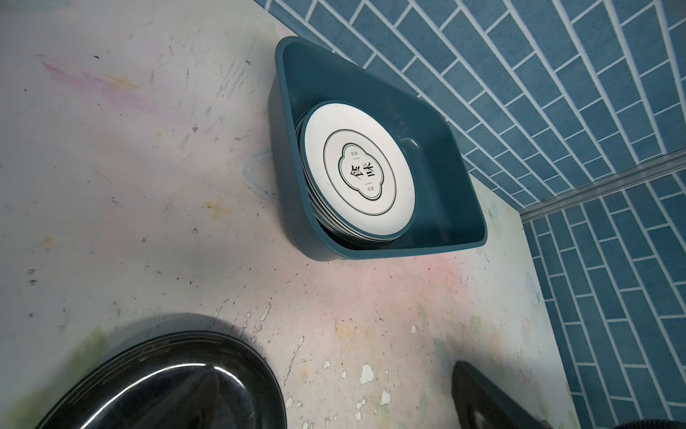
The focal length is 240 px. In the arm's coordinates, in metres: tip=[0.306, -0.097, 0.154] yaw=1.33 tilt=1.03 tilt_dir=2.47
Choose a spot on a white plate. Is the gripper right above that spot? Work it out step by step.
White plate: at (368, 194)
Where the gripper would land: (239, 364)
Error right in the picture ≈ 0.116 m
Error up in the picture ≈ 0.169 m
Picture right, in the arm's axes = (cos(yaw), sin(yaw)) = (cos(1.33), sin(1.33)) = (0.238, 0.971)
Picture up, in the arm's axes = (-sin(yaw), cos(yaw)) = (-0.971, 0.238)
Move = error right × picture right + error up × picture up = 0.116 × (0.238, 0.971) + 0.169 × (-0.971, 0.238) = (-0.136, 0.153) m
Goal = tip + move = (0.306, -0.097) + (-0.136, 0.153) = (0.170, 0.056) m
Distance to move = √((-0.136)² + 0.153²) = 0.205 m
Lined up (within 0.02 m)? 0.205 ≥ 0.02, so no
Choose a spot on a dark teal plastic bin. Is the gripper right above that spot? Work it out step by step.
Dark teal plastic bin: at (315, 78)
Where the gripper would land: (239, 364)
Error right in the picture ≈ 0.043 m
Error up in the picture ≈ 0.316 m
Picture right, in the arm's axes = (cos(yaw), sin(yaw)) = (cos(1.33), sin(1.33)) = (0.238, 0.971)
Picture up, in the arm's axes = (-sin(yaw), cos(yaw)) = (-0.971, 0.238)
Move = error right × picture right + error up × picture up = 0.043 × (0.238, 0.971) + 0.316 × (-0.971, 0.238) = (-0.297, 0.117) m
Goal = tip + move = (0.306, -0.097) + (-0.297, 0.117) = (0.009, 0.020) m
Distance to move = √((-0.297)² + 0.117²) = 0.319 m
Lined up (within 0.02 m)? 0.319 ≥ 0.02, so no
